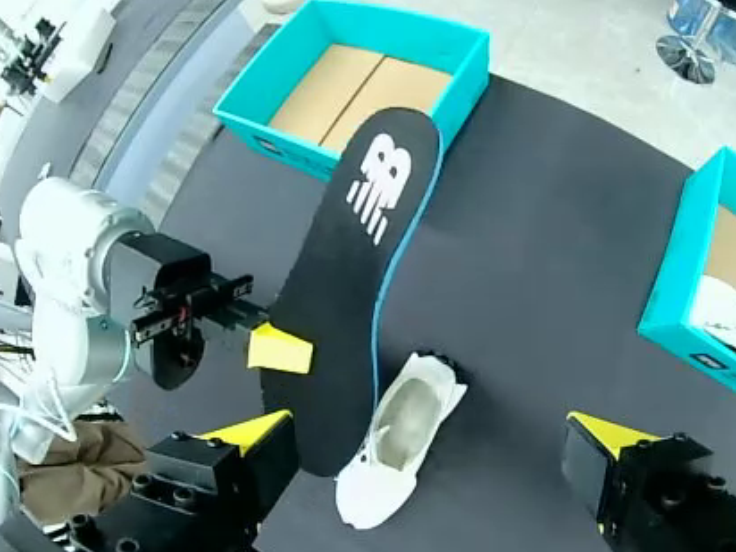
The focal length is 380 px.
Distance (point (313, 406), point (522, 311)) (m): 0.372
point (631, 79) vs point (599, 381) depth delta (m): 0.823
3D dist point (617, 190) to point (599, 381) (m): 0.309
distance from camera to point (474, 181) (m): 0.564
measured depth of point (617, 190) (m): 0.497
depth at point (522, 311) (m): 0.507
point (313, 406) distance to camera (m): 0.244
point (361, 434) distance from viewpoint (m): 0.234
